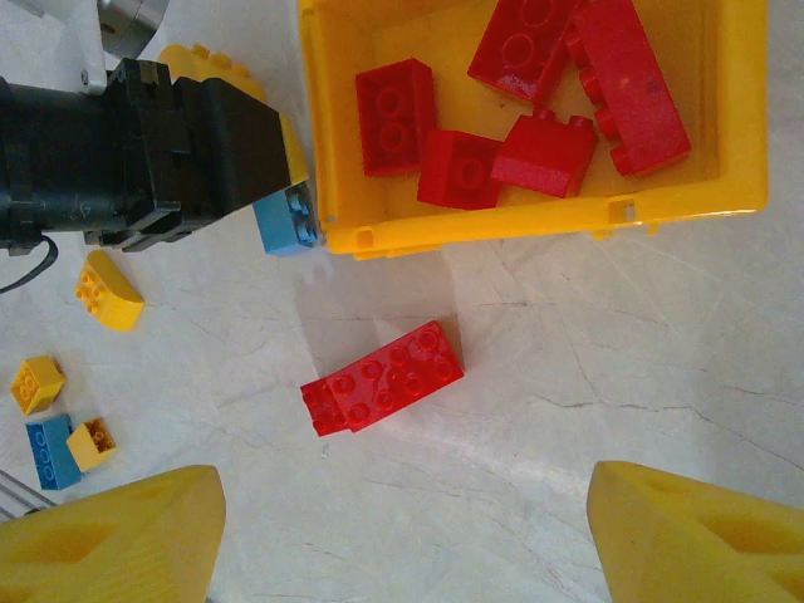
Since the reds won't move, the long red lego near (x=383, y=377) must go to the right in the image to meet it.
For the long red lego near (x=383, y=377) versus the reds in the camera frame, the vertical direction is down.
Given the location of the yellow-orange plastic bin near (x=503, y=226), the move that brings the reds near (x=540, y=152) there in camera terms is 2.3 centimeters to the left, 3.5 centimeters down and 3.5 centimeters back.
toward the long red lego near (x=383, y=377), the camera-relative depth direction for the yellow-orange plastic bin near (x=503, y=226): farther
